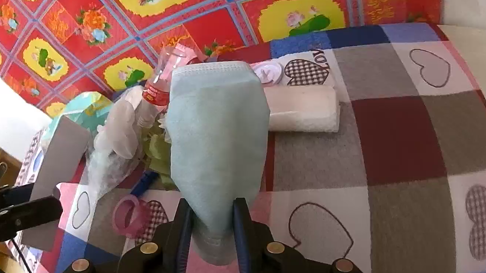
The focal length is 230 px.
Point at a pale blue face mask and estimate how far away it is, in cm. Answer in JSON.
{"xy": [217, 135], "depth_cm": 11.5}
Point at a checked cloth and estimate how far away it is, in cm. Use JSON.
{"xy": [398, 157], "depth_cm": 12.8}
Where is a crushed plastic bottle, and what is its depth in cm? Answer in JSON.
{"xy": [161, 83], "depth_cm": 22.1}
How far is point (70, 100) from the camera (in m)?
0.452
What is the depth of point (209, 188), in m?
0.109
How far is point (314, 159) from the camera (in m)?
0.162
